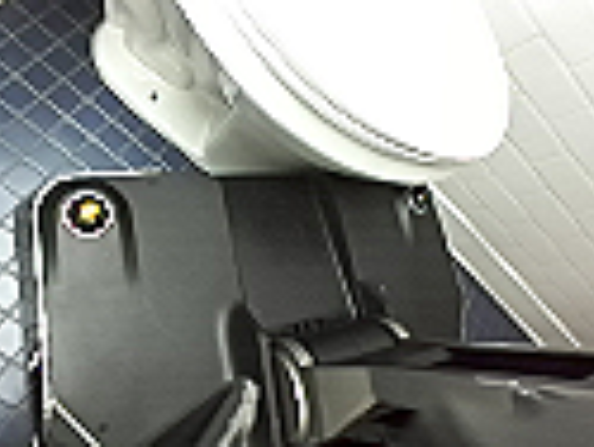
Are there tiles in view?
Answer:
Yes, there are tiles in view.
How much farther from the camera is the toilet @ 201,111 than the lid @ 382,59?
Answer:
Roughly 0.334 m.
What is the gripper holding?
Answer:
The gripper doesn't appear to be holding anything.
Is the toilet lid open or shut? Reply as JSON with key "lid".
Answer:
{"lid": "shut"}
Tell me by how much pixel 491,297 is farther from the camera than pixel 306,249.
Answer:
Roughly 0.579 m.
